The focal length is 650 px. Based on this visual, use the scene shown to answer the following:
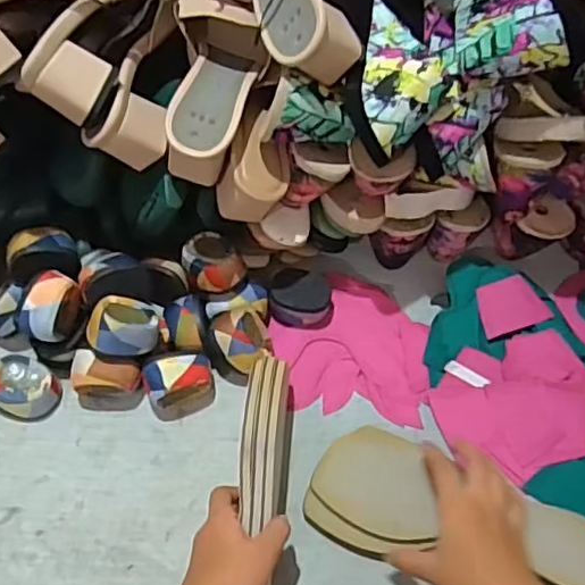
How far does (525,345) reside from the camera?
63.6cm

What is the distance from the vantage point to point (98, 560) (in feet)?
1.764

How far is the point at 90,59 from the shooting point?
1.708 ft

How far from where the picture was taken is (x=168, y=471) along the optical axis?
0.581m

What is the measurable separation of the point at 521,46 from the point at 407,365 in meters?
0.308

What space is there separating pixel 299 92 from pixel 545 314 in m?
0.347

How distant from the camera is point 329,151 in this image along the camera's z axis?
0.591 meters

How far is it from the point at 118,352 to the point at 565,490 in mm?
421

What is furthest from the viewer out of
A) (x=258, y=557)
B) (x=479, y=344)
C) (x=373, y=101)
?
(x=479, y=344)

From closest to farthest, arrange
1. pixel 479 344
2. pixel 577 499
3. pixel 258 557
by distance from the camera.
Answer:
pixel 258 557
pixel 577 499
pixel 479 344

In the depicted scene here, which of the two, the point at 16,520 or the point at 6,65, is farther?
the point at 16,520

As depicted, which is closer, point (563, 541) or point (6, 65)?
point (6, 65)

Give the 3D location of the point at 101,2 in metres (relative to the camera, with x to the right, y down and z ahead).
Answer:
(-0.152, -0.231, 0.522)

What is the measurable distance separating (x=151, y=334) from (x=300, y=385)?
15.0 centimetres

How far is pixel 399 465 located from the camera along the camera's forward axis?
593mm

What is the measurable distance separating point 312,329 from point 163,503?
0.221m

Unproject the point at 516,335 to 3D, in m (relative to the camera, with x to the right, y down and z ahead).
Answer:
(0.223, 0.043, 0.645)

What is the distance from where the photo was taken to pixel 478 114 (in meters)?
0.549

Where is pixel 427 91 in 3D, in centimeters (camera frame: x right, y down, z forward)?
(10.7, -15.9, 51.4)

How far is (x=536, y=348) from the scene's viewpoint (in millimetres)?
634

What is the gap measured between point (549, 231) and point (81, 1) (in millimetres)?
472

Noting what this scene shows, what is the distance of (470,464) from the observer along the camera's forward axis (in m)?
0.522
